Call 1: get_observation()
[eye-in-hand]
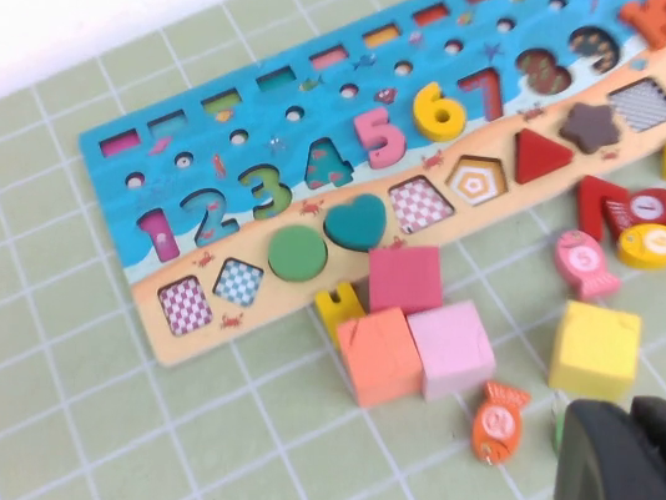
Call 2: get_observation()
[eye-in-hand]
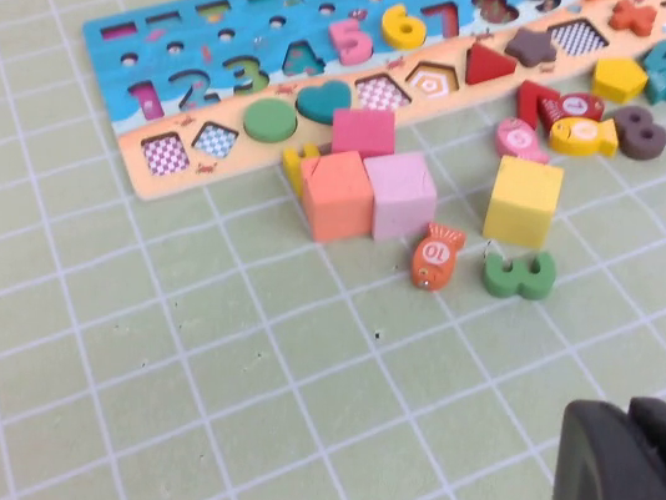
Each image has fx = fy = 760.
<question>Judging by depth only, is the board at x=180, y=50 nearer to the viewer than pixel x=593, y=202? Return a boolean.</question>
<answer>False</answer>
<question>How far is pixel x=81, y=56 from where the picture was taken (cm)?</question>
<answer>~54.1 cm</answer>
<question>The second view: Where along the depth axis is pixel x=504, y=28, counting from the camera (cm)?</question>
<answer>~55.0 cm</answer>
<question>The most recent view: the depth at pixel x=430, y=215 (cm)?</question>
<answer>~43.4 cm</answer>
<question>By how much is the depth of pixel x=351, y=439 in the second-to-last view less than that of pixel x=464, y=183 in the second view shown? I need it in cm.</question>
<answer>8.1 cm</answer>
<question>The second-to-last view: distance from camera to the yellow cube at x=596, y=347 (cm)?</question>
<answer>~36.5 cm</answer>
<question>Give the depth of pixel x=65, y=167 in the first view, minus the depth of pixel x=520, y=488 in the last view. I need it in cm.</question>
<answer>13.0 cm</answer>
